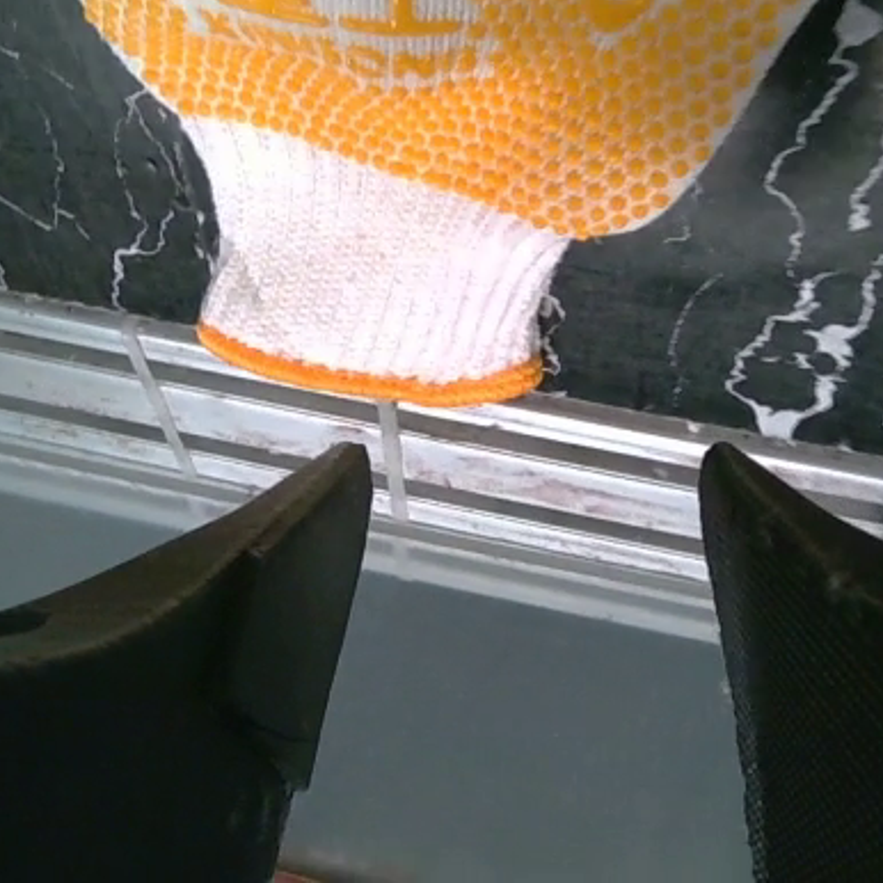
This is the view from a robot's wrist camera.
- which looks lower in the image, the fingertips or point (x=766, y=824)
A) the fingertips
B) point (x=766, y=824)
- B
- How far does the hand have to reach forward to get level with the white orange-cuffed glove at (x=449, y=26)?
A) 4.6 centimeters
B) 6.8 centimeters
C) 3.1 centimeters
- A
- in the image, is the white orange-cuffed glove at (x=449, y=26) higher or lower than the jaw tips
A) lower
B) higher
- B
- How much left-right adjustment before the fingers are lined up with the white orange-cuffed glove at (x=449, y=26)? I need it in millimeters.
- 13 millimeters left
